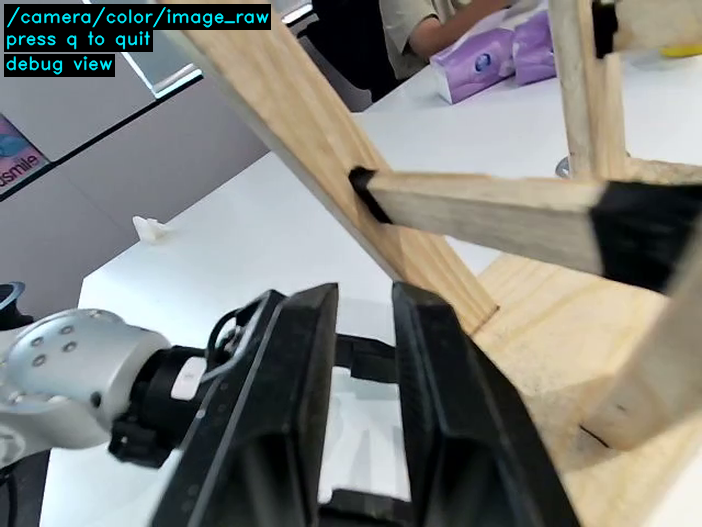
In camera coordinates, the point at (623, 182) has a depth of 2.7 inches.
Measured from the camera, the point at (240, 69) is 4.4 inches away.
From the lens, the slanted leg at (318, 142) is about 5.1 inches away.
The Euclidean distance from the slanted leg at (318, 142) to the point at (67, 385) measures 6.2 inches.
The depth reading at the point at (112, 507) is 10.4 inches.
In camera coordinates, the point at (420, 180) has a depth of 4.4 inches.
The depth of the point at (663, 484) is 5.6 inches.
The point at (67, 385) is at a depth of 6.0 inches.
